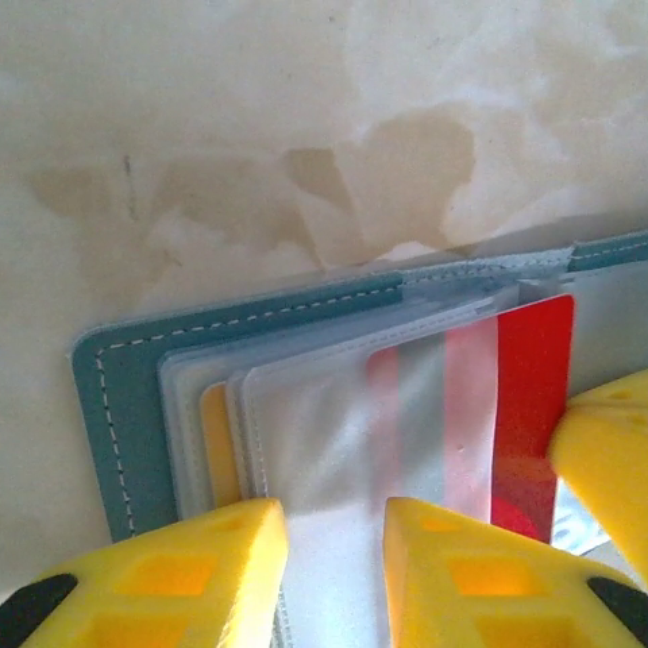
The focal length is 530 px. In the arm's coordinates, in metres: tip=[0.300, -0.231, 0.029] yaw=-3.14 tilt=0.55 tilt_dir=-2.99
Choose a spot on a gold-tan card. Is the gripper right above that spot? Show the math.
Gold-tan card: pixel (215, 447)
Spot straight below the gripper: (315, 505)
Error right in the image: about -0.016 m
Error up in the image: about 0.017 m
Image right, in the arm's axes = (cos(yaw), sin(yaw)) = (cos(-3.14), sin(-3.14)) = (-1.000, -0.002)
Image up, in the arm's axes = (-sin(yaw), cos(yaw)) = (0.002, -1.000)
Move = error right * image right + error up * image up = -0.016 * (-1.000, -0.002) + 0.017 * (0.002, -1.000) = (0.016, -0.017) m
Goal = tip + move = (0.300, -0.231) + (0.016, -0.017) = (0.316, -0.248) m
Distance to move = sqrt(0.016^2 + (-0.017)^2) = 0.023 m
Lined up (within 0.02 m)? 0.023 >= 0.02, so no
